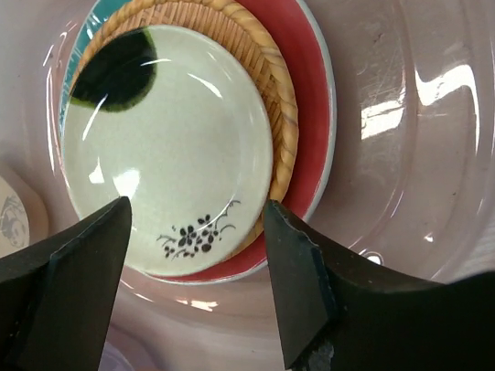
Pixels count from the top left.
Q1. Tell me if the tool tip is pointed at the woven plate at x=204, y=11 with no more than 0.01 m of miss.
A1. no

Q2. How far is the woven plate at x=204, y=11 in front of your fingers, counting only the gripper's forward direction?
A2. About 4.6 in, forward only.

